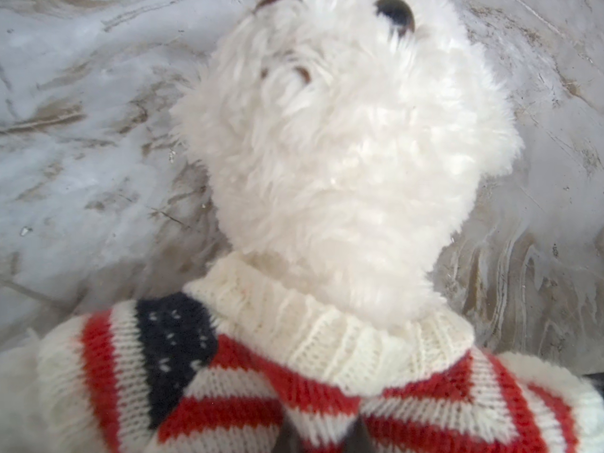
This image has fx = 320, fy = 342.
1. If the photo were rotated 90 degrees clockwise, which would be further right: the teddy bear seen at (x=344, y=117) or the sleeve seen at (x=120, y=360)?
The teddy bear
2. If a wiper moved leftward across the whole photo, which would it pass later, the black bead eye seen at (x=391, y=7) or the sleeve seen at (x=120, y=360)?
The sleeve
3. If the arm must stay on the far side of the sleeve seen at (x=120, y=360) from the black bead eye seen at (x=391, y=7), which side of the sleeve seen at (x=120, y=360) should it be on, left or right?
Left
